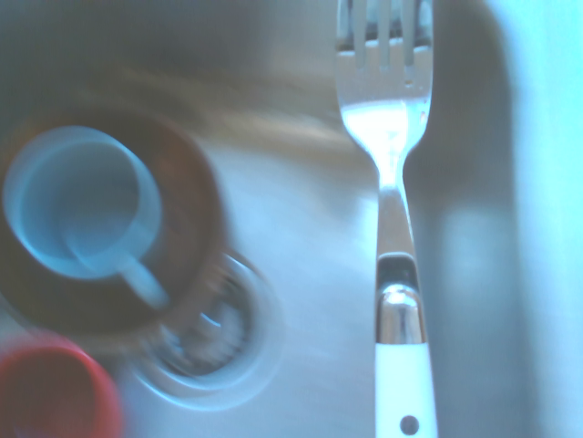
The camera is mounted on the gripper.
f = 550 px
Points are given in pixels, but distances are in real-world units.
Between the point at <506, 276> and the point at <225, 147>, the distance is 25.9cm.
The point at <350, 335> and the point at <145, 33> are 32.0cm apart.
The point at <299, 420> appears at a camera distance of 42.8cm.
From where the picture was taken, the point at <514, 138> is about 46.4cm away.
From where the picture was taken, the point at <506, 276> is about 44.5cm away.
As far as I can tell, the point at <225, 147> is 48.8cm from the camera.
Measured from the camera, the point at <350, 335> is 44.6cm away.
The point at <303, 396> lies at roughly 43.3cm from the camera.
